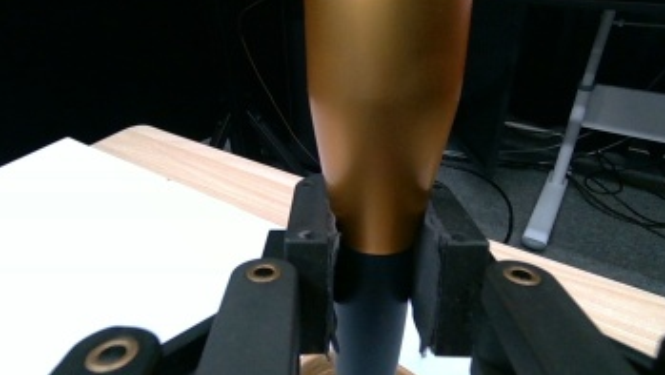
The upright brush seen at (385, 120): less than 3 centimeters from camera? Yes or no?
No.
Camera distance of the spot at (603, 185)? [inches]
61.0 inches.
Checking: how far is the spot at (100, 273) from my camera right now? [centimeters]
33.3 centimeters.
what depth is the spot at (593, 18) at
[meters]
1.370 meters.
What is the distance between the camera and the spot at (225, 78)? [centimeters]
126.2 centimeters.
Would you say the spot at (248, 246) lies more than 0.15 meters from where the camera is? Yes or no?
Yes.
